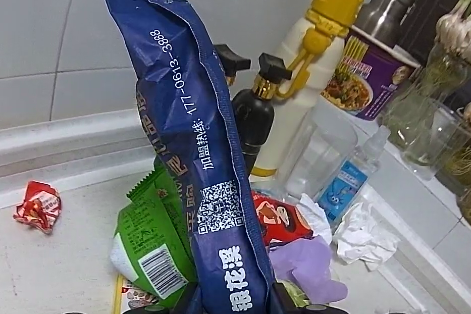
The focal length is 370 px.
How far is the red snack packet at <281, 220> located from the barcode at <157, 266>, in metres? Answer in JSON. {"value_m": 0.117}
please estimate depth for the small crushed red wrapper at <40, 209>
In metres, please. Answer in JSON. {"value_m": 0.269}
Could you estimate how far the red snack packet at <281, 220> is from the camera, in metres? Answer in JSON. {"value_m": 0.302}
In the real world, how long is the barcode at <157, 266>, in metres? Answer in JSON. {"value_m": 0.029}
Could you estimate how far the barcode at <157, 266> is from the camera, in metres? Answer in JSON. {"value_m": 0.228}
